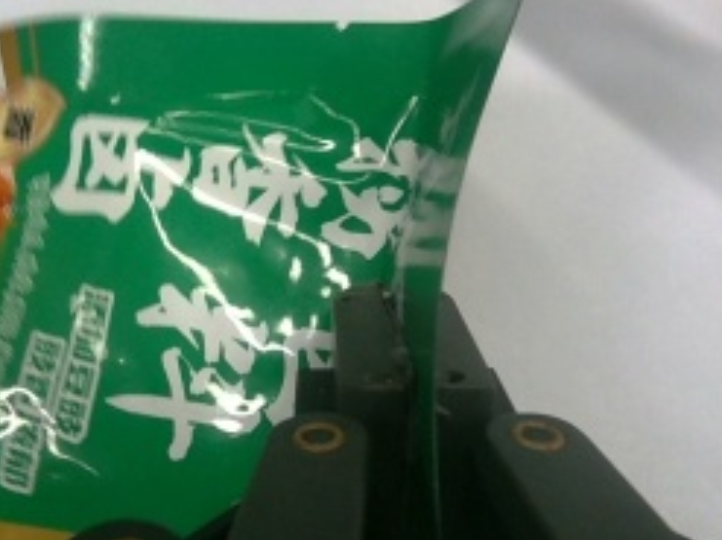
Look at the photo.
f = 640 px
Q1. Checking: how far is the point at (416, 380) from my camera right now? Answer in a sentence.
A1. The point at (416, 380) appears at a camera distance of 3.2 in.

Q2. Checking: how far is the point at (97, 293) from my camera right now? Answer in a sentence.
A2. The point at (97, 293) appears at a camera distance of 4.6 in.

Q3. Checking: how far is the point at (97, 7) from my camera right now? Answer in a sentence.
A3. The point at (97, 7) appears at a camera distance of 6.5 in.

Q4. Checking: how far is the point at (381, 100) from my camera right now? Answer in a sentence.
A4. The point at (381, 100) appears at a camera distance of 5.1 in.

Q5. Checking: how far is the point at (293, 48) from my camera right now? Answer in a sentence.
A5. The point at (293, 48) appears at a camera distance of 5.4 in.

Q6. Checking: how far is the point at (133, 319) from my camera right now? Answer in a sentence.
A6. The point at (133, 319) appears at a camera distance of 4.6 in.

